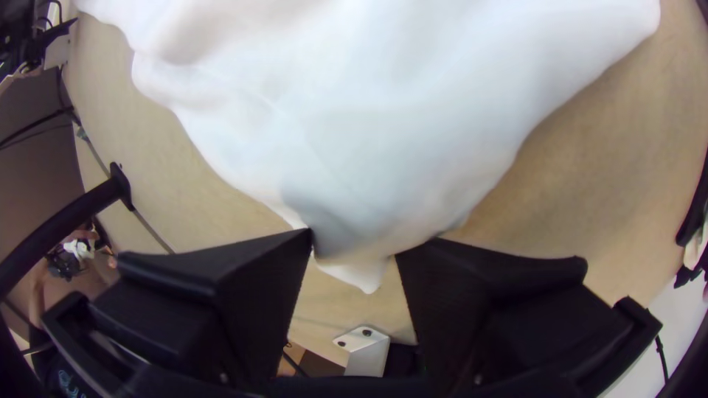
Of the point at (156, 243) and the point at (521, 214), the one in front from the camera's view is the point at (521, 214).
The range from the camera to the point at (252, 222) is 15.6 cm.
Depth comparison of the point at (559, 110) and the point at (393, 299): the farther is the point at (393, 299).
